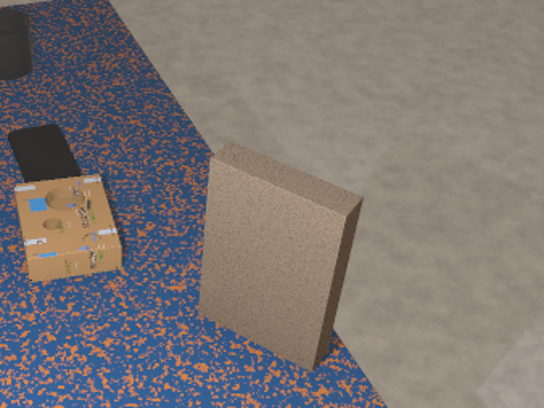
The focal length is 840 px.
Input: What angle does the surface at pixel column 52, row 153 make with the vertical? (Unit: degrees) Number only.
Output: 90
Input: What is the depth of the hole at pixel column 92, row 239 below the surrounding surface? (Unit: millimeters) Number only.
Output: 3
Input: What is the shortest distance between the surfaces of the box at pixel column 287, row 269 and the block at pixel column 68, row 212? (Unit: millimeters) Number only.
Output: 117
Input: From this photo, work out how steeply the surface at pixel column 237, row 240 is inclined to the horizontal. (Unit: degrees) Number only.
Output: 90
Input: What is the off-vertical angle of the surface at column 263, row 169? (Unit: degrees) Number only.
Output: 89
